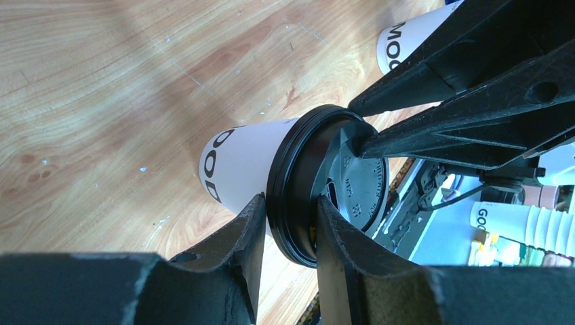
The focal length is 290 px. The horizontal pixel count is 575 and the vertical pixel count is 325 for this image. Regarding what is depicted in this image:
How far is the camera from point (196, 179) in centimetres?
22.4

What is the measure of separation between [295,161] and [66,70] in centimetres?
14.1

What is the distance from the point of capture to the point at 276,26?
10.08 inches

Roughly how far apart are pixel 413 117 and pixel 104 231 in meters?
0.195

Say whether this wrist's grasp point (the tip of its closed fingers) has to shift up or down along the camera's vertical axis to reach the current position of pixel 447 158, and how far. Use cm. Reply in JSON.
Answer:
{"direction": "up", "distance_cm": 2.1}

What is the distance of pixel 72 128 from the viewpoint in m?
0.168

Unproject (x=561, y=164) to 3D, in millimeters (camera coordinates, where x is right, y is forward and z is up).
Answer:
(356, 384, 2)

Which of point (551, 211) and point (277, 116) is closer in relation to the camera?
point (277, 116)

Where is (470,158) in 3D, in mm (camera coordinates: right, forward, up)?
(100, 163, 4)

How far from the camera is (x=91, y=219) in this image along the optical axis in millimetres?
180

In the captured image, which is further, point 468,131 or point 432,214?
point 432,214

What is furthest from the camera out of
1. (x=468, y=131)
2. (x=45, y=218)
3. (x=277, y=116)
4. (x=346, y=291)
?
(x=277, y=116)

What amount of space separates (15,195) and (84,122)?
5.1 cm

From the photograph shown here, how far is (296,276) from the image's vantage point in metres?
0.312

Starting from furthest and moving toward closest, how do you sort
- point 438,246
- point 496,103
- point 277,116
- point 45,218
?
point 438,246
point 277,116
point 45,218
point 496,103

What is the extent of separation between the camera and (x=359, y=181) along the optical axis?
164 mm

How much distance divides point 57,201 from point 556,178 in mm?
539

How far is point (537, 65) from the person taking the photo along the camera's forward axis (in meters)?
0.109

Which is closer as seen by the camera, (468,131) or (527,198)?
(468,131)

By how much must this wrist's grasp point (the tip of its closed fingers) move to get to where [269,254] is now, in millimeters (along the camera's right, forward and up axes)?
(-21, 133, -68)

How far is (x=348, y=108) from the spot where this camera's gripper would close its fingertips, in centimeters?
5.8

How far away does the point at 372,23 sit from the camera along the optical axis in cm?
34.9

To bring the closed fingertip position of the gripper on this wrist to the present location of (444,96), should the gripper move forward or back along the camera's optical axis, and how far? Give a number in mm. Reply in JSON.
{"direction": "forward", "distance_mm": 28}

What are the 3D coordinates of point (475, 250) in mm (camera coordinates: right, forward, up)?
(456, 724, -213)

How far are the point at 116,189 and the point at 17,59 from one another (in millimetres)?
85

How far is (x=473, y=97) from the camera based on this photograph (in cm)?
12.4

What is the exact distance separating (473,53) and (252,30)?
0.543ft
